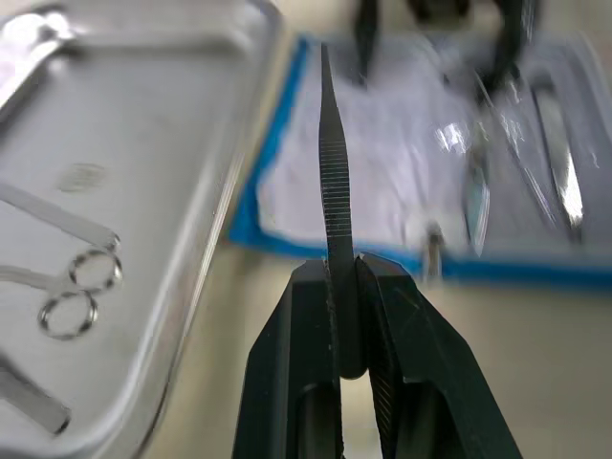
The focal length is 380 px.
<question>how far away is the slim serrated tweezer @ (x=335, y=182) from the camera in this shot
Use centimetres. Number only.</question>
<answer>9.9</answer>
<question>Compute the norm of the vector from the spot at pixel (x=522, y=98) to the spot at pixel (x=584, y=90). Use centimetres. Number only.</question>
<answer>3.5</answer>
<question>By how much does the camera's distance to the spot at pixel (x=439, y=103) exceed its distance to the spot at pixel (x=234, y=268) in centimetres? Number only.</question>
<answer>3.7</answer>
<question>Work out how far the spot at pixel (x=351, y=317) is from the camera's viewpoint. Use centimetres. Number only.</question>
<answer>8.5</answer>
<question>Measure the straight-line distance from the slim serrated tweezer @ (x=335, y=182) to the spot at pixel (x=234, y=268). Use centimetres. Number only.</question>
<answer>9.2</answer>
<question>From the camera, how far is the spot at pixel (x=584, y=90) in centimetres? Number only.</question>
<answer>20.6</answer>
